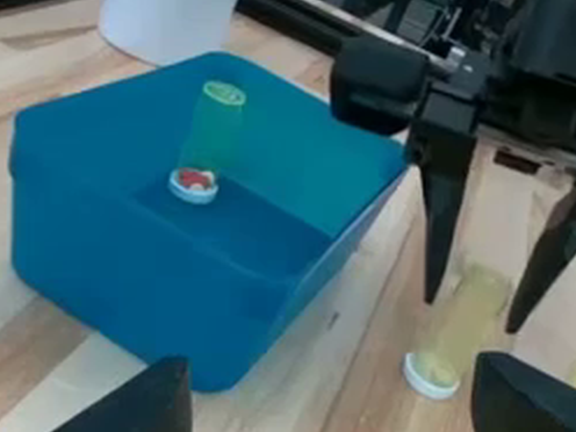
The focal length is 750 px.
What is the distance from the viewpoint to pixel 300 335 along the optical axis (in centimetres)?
34.8

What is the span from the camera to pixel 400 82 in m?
0.332

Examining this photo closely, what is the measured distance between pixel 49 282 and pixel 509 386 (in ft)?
0.775

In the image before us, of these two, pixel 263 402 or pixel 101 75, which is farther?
pixel 101 75

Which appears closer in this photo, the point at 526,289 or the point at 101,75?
the point at 526,289

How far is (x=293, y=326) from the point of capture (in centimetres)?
35.1

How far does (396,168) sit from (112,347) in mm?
187

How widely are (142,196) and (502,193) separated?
1.043 ft

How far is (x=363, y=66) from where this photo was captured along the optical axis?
334 mm

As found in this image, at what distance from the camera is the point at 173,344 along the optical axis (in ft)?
0.921

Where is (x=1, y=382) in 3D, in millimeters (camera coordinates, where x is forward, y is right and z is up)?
(260, -102, -59)

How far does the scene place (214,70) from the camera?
0.423 m

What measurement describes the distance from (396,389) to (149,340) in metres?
0.120

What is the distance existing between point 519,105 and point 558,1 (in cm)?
6.0

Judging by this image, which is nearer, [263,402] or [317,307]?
[263,402]

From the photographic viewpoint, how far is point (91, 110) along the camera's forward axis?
1.073 feet

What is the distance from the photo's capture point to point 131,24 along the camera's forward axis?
0.552 meters

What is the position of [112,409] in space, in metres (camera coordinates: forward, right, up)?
(0.084, -0.020, -0.022)

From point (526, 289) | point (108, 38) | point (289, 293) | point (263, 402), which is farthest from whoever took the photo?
point (108, 38)

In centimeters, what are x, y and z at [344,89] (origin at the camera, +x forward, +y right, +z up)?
(34.1, 2.5, 5.6)

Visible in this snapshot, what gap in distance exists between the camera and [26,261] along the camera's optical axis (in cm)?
29.6

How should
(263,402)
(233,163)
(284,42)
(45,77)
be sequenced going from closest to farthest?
(263,402) → (233,163) → (45,77) → (284,42)

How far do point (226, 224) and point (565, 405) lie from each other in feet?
1.076
